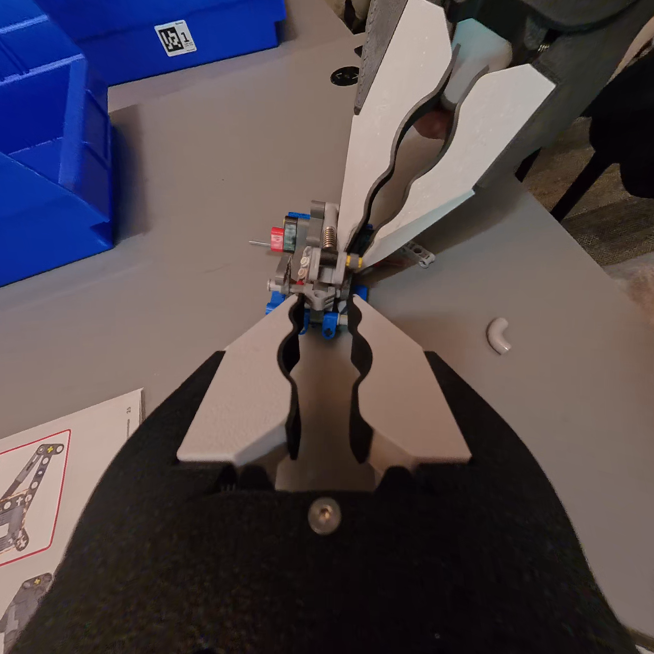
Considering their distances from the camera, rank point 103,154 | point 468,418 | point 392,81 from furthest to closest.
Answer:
1. point 103,154
2. point 392,81
3. point 468,418

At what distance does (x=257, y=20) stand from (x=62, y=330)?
44.7 cm

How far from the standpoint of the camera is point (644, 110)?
158mm

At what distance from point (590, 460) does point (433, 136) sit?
191 millimetres

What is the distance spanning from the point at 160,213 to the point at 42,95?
186 millimetres

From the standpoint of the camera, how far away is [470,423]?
72 millimetres

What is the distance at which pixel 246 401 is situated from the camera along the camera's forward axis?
77mm

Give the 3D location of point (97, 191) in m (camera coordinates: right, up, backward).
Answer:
(-0.166, 0.098, -0.199)

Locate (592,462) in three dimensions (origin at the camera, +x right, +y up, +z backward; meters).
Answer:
(0.126, -0.064, -0.130)

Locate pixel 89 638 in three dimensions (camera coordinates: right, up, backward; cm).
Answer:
(-3.2, -4.2, -3.7)

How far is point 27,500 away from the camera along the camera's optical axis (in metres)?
0.15

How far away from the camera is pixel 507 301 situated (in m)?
0.17

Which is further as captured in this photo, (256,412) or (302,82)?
(302,82)

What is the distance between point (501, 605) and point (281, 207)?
0.769ft

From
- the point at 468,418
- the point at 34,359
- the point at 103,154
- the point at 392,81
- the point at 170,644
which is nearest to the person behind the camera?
the point at 170,644

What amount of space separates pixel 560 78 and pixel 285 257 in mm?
129

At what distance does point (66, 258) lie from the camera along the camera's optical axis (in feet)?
0.71

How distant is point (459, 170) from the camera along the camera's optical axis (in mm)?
116

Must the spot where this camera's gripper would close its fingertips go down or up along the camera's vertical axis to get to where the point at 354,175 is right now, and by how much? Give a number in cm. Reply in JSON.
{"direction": "up", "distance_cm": 5.5}

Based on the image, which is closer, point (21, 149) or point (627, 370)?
point (627, 370)

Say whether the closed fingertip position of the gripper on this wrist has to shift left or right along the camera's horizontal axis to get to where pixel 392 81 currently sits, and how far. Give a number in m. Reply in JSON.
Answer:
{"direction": "right", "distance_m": 0.026}

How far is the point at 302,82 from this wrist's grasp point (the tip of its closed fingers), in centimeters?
28.0

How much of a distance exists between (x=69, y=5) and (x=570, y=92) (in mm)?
526

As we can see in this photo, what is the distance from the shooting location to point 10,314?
0.679ft

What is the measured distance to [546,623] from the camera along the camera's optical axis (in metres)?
0.04

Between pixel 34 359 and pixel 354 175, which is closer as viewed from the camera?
pixel 354 175

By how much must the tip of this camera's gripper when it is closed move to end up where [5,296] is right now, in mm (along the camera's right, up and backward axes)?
(-252, 10, -62)
